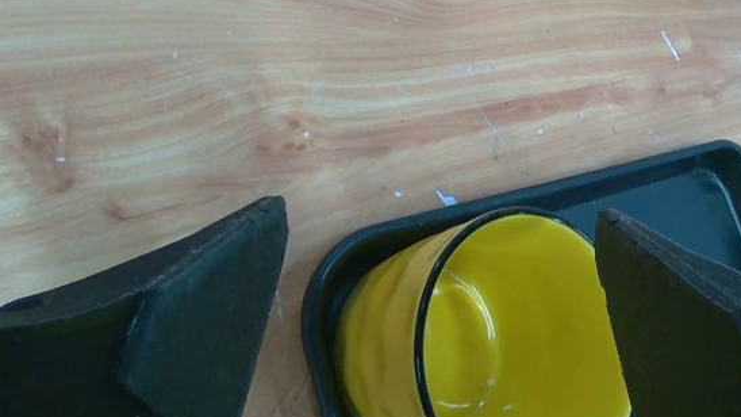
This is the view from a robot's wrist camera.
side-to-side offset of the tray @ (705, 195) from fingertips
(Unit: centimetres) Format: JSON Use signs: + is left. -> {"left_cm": -18.5}
